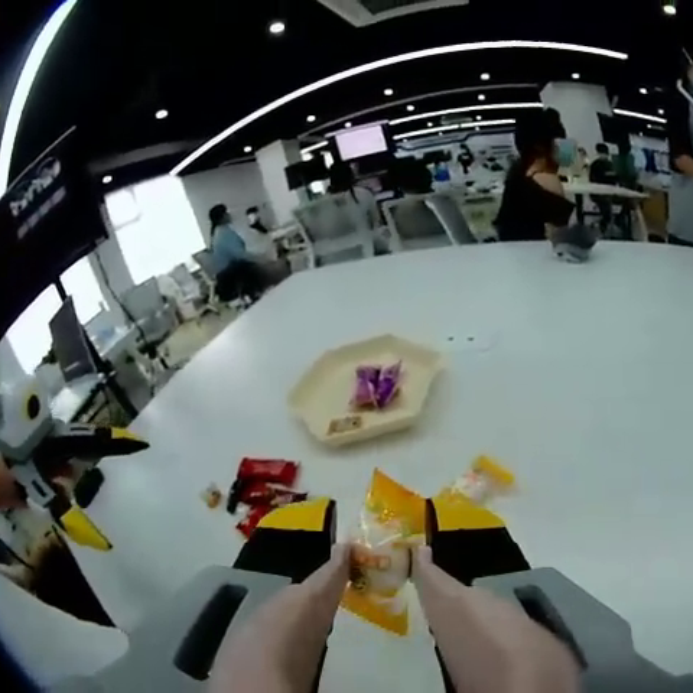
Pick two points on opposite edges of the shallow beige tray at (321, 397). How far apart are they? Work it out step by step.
Physical size: about 20.8 cm
Edges: (291, 408), (438, 371)
Size in pixels = sqrt((438 - 291)^2 + (408 - 371)^2) = 152 px
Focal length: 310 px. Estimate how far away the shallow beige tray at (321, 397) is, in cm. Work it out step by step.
Distance from the camera = focal length * physical size / size in pixels = 310 * 20.8 / 152 = 42.4 cm
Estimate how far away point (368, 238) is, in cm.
184.5
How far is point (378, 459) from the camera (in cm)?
32.9
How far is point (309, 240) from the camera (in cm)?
192.3
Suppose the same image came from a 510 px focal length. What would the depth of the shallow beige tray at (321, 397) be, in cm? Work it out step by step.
Distance from the camera = focal length * physical size / size in pixels = 510 * 20.8 / 152 = 69.8 cm
